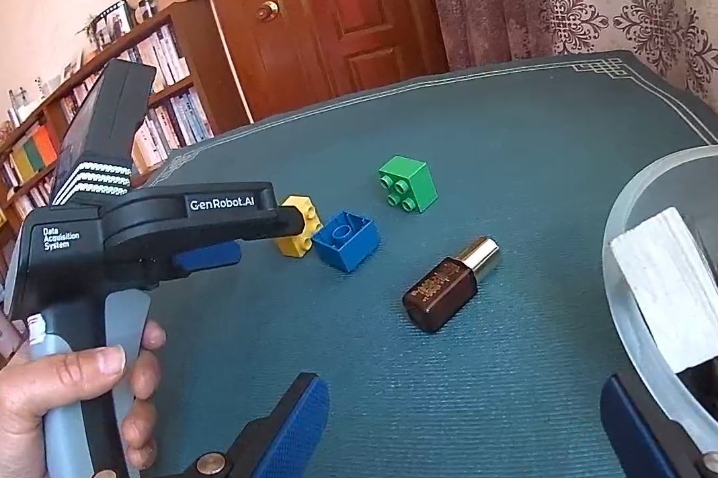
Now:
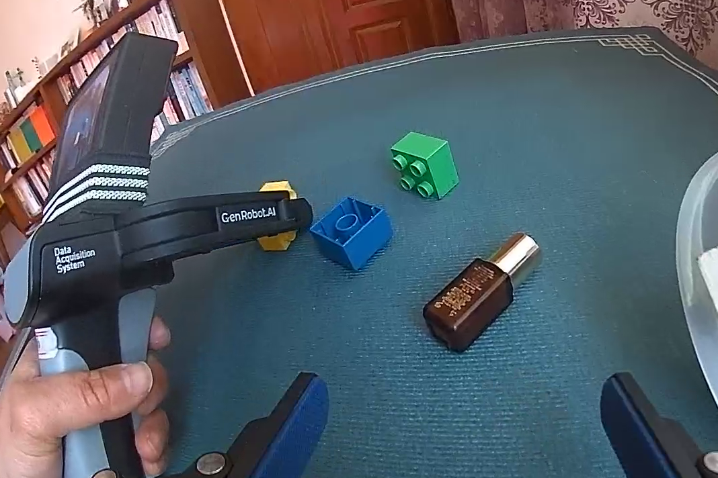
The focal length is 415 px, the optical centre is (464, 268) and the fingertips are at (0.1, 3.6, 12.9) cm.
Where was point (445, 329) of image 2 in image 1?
[420, 312]
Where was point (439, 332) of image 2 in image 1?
[415, 316]
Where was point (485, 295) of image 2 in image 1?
[452, 285]
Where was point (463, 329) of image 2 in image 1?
[434, 312]
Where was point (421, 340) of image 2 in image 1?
[401, 325]
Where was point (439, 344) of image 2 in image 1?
[416, 327]
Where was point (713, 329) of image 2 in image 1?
[627, 300]
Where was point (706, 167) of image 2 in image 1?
[643, 172]
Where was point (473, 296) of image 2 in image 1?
[442, 285]
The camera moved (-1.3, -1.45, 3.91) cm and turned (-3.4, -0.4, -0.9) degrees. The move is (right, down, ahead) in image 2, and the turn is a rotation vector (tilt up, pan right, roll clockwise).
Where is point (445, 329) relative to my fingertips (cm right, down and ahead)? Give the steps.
In image 1: (420, 312)
Lens distortion: small
With the camera's turn undone = (420, 312) rotated by (3.4, 0.4, 0.9) degrees = (423, 287)
Shift in y = 287 - 329 = -42 px
Pixels from centre = 287 - 268 = 19 px
Depth = (focal length · move down - pixels from centre · move ahead) / shift = (415 · (-1.45) - 19 · 3.91) / (-42) = (-601.75 - 74.29) / (-42) = -676.04 / (-42) = 16.1 cm
Right of the camera = (x - centre x) · depth / focal length = (445 - 464) · 16.1 / 415 = -0.7 cm
Down from the camera = (y - centre y) · depth / focal length = (329 - 268) · 16.1 / 415 = 2.4 cm
Offset = (right, down, depth) - fingertips = (-0.7, 2.4, 16.1) - (0.1, 3.6, 12.9) = (-0.8, -1.2, 3.2) cm
Between the fingers? no
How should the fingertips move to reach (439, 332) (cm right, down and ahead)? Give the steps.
In image 1: (415, 316)
Lens distortion: small
With the camera's turn undone = (415, 316) rotated by (3.4, 0.4, 0.9) degrees = (418, 290)
Shift in y = 290 - 332 = -42 px
Pixels from centre = 290 - 268 = 22 px
Depth = (focal length · move down - pixels from centre · move ahead) / shift = (415 · (-1.45) - 22 · 3.91) / (-42) = (-601.75 - 86.02) / (-42) = -687.77 / (-42) = 16.4 cm
Right of the camera = (x - centre x) · depth / focal length = (439 - 464) · 16.4 / 415 = -1.0 cm
Down from the camera = (y - centre y) · depth / focal length = (332 - 268) · 16.4 / 415 = 2.5 cm
Offset = (right, down, depth) - fingertips = (-1.0, 2.5, 16.4) - (0.1, 3.6, 12.9) = (-1.1, -1.1, 3.5) cm
Between the fingers? no
